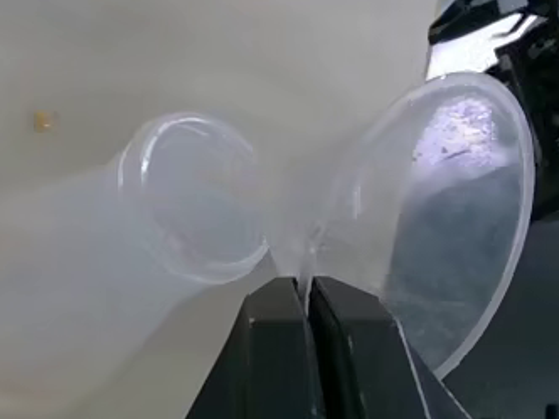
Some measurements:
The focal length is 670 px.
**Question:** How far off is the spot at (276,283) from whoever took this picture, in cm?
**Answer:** 9.1

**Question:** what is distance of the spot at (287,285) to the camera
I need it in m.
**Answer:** 0.091

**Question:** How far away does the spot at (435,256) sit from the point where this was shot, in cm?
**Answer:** 15.1

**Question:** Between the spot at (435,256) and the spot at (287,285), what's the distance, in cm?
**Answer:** 6.9

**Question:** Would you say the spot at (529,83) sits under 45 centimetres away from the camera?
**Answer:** Yes

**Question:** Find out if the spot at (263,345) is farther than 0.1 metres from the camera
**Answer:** No

